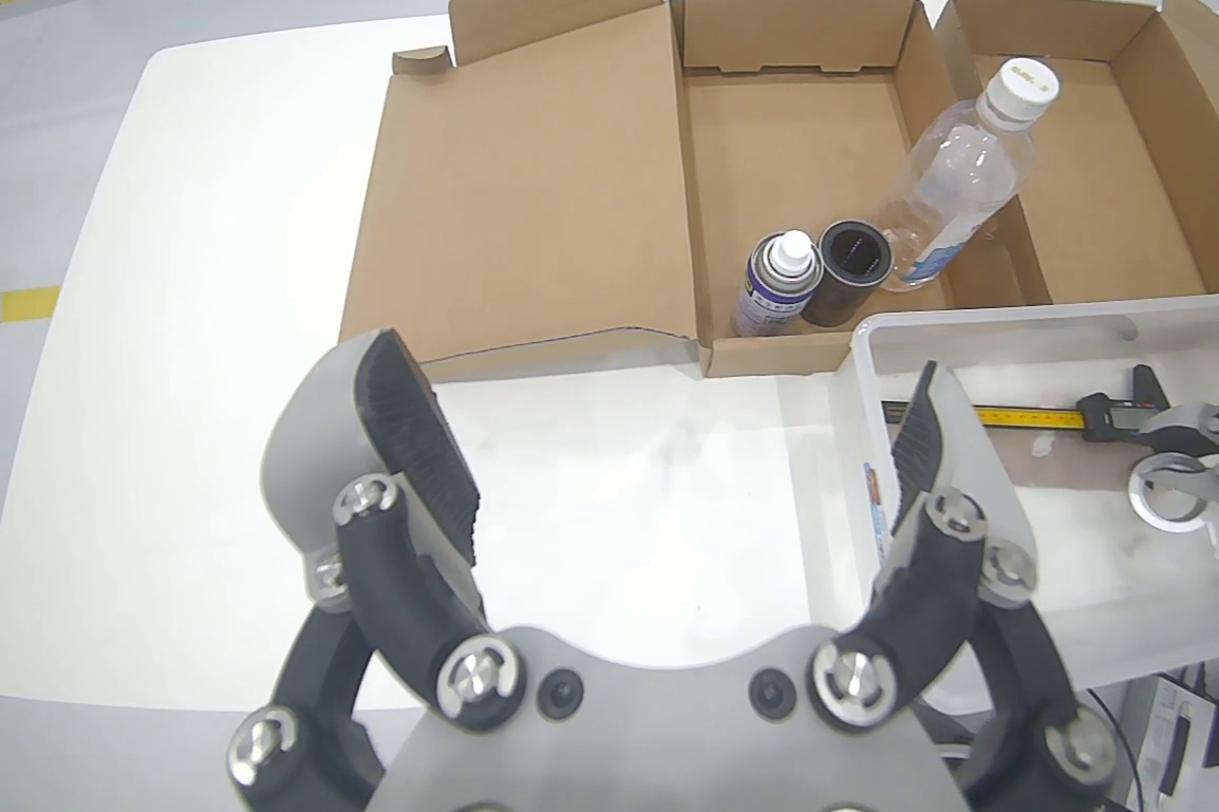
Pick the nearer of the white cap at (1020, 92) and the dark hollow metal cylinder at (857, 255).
white cap
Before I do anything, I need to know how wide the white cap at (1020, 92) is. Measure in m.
0.04
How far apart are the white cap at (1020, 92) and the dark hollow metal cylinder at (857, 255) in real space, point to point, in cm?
13
